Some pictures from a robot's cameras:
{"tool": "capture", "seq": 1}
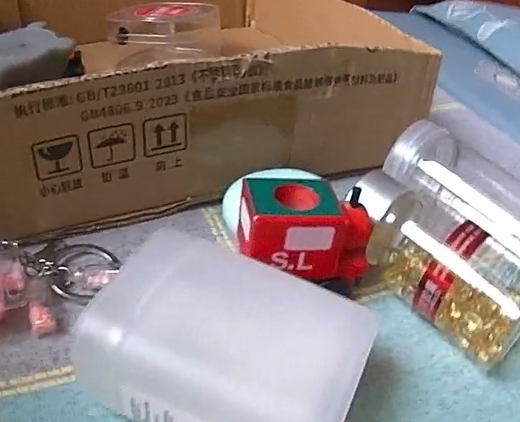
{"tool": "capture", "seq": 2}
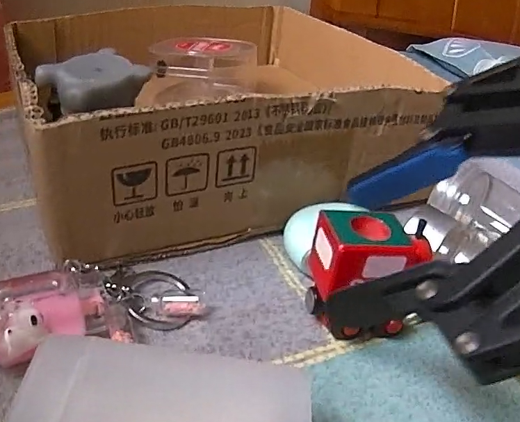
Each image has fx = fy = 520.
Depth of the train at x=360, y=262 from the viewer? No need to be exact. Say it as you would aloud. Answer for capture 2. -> one hundred ninety-nine millimetres
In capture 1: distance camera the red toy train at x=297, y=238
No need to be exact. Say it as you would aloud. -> one hundred eighty-nine millimetres
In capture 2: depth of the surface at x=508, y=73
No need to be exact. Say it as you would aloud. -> two hundred six millimetres
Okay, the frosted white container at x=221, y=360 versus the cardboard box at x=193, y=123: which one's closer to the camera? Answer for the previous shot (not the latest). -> the frosted white container
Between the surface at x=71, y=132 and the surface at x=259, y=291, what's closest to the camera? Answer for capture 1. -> the surface at x=259, y=291
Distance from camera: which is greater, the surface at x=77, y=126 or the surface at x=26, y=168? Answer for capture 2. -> the surface at x=26, y=168
